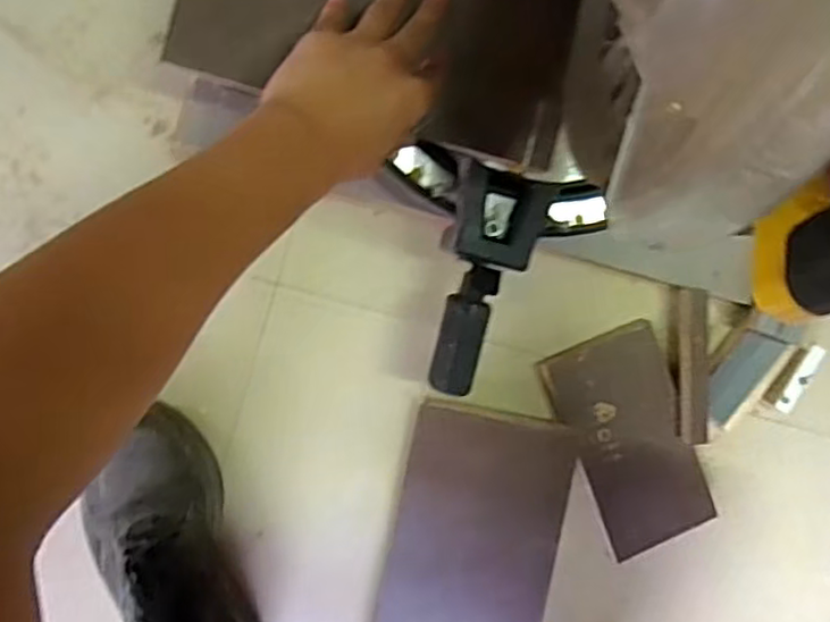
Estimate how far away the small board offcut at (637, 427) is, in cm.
68.0
